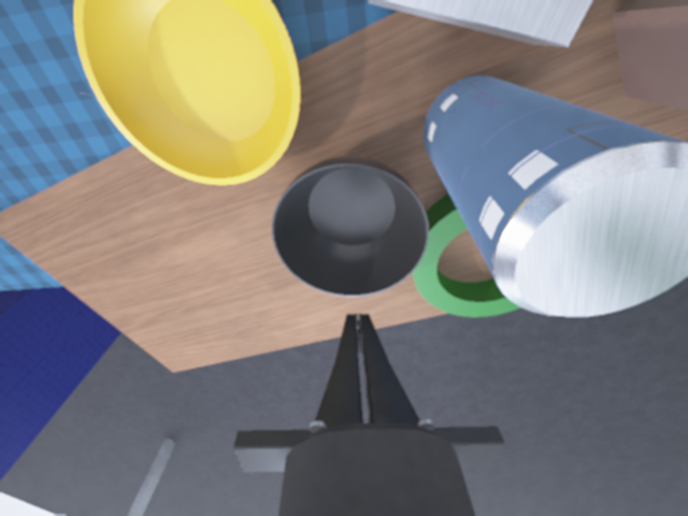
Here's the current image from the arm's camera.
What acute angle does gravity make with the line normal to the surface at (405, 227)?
57 degrees

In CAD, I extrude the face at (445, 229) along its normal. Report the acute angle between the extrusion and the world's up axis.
1 degree

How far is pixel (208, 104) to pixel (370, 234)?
13.4 cm

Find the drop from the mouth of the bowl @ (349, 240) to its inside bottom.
4.0 cm

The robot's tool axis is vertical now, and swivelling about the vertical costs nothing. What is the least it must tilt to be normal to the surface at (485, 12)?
0 degrees

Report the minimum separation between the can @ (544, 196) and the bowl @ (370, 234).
1.5 cm

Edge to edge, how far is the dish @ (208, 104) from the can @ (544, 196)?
7.1 cm

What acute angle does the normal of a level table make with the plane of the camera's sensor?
53 degrees

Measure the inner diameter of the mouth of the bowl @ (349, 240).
9.2 cm

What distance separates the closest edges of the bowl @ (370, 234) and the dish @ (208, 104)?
1.4 cm

